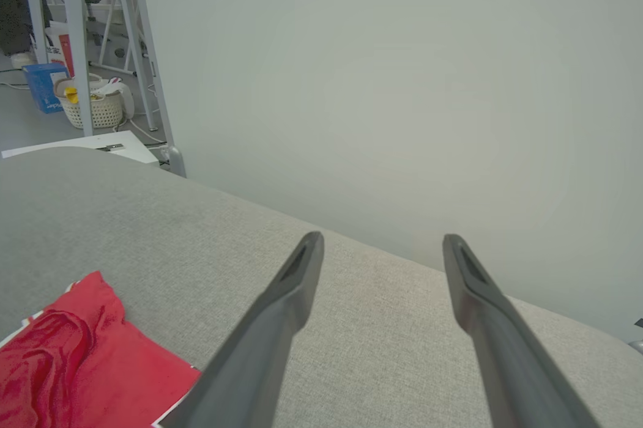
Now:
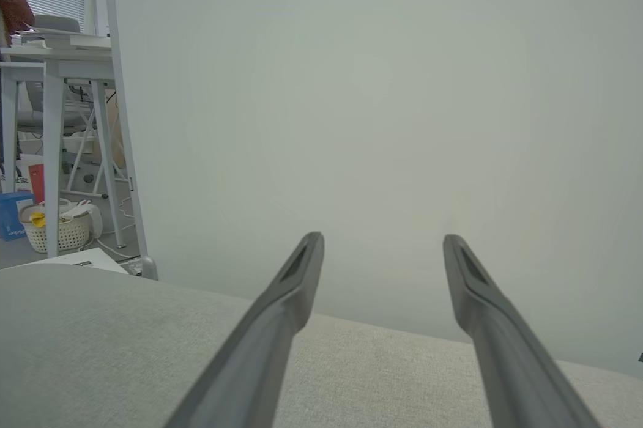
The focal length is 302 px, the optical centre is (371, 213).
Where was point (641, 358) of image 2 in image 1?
[638, 322]
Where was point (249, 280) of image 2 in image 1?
[268, 184]
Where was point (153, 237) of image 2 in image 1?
[176, 129]
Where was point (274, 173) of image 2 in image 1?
[296, 77]
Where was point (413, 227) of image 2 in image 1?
[437, 158]
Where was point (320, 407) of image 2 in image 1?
[314, 322]
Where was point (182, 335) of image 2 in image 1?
[197, 236]
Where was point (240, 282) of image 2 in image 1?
[260, 185]
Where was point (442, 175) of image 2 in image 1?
[480, 104]
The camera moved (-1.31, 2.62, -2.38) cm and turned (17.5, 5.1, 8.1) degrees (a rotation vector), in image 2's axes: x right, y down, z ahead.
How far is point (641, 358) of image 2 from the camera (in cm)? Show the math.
Same point in image 1: (638, 322)
Lens distortion: too large to triangulate
Depth ≈ 51.6 cm
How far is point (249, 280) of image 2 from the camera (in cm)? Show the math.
Same point in image 1: (268, 184)
Lens distortion: small
Without the rotation = (268, 184) rotated by (-17.5, -5.1, -8.1) degrees = (237, 296)
Parallax in y = 296 - 280 = 16 px
Pixels from centre = 296 - 213 = 83 px
Depth = (focal length × move down - pixels from centre × move ahead) / parallax = (302 × 2.62 - 83 × (-2.38)) / 16 = (791.24 - (-197.54)) / 16 = 988.78 / 16 = 61.8 cm
